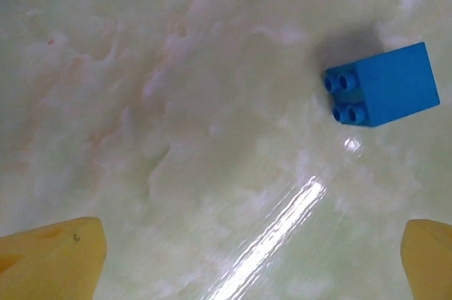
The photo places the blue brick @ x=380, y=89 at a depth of 15.6 centimeters.
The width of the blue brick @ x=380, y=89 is 3.1 centimeters.
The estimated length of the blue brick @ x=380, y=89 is 4.8 centimeters.
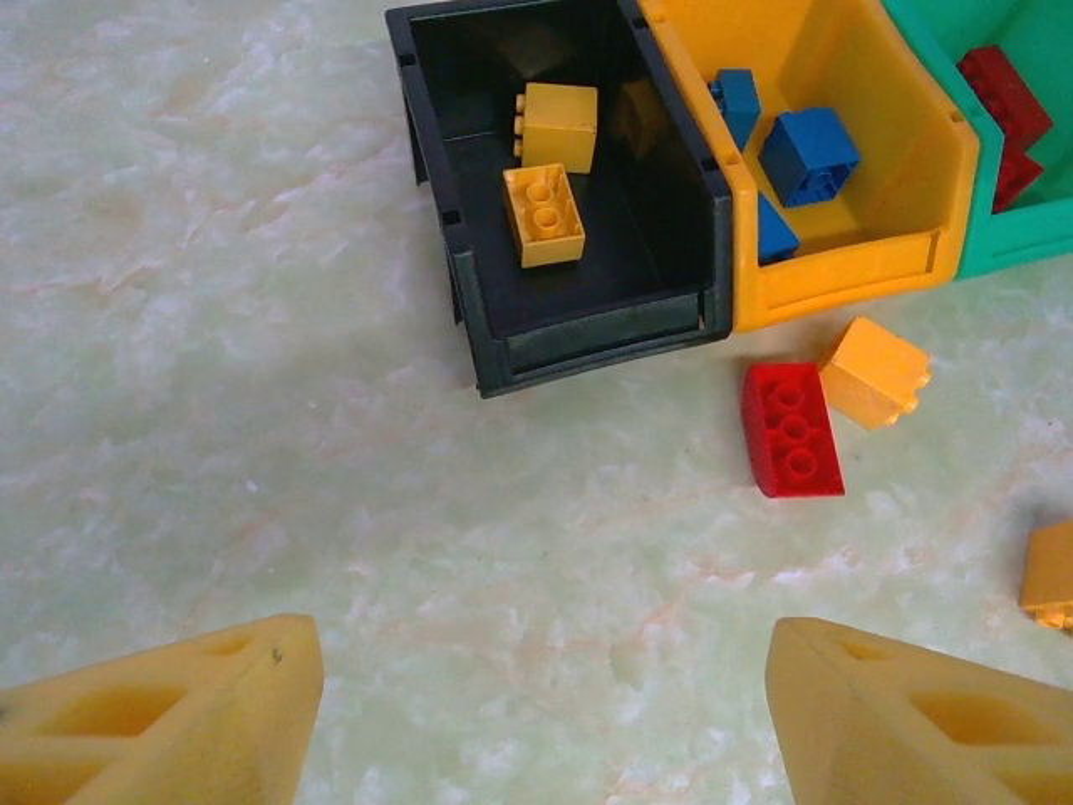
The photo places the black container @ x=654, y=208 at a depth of 33.1 centimeters.
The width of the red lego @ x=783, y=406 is 3.7 centimeters.
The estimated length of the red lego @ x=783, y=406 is 6.2 centimeters.
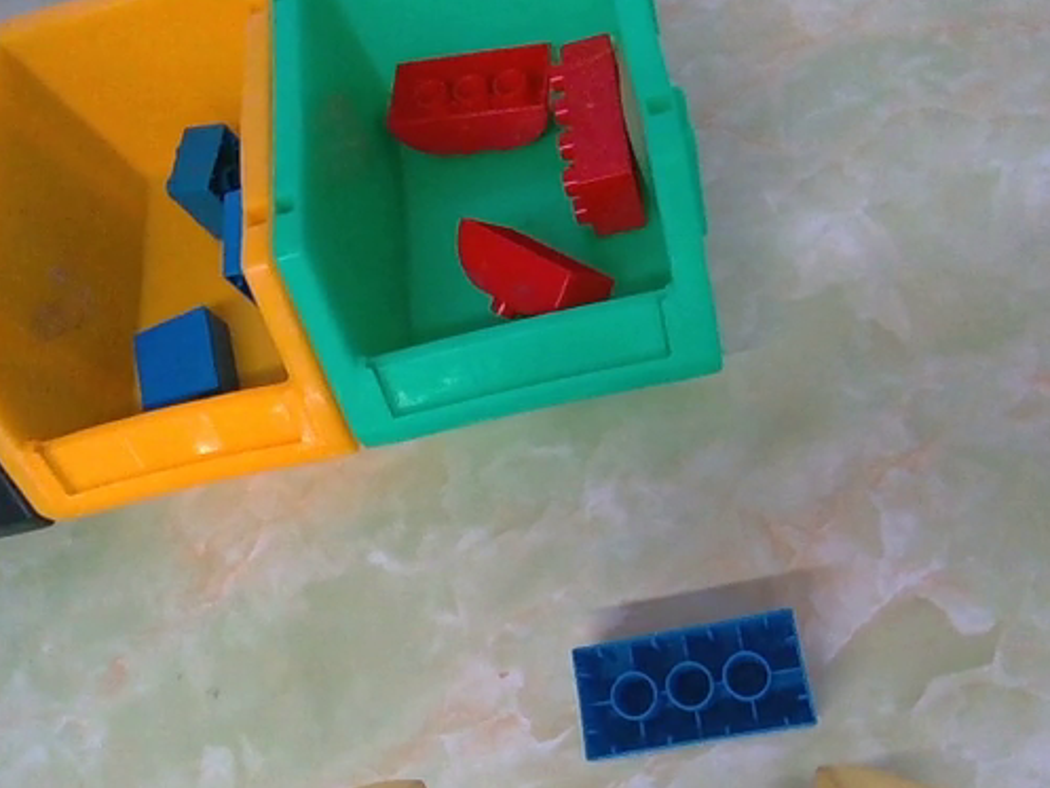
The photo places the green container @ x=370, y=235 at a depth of 28.5 centimeters.
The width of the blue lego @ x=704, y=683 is 3.2 centimeters.
